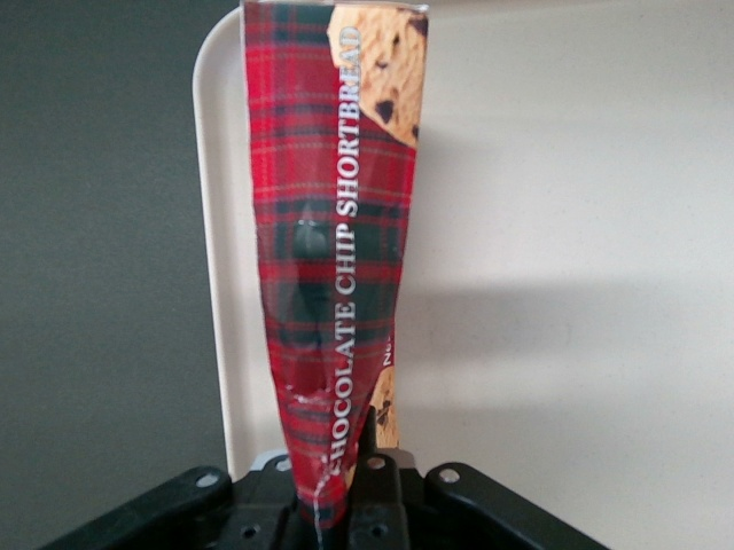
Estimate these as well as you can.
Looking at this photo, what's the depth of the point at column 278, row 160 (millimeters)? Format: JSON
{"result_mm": 75}
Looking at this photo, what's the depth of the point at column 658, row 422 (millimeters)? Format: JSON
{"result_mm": 190}
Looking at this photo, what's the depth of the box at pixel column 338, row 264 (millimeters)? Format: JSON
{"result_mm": 76}
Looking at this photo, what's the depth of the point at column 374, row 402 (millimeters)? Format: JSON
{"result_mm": 145}
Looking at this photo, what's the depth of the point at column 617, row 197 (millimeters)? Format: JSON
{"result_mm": 184}
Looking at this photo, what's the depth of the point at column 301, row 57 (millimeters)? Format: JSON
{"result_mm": 72}
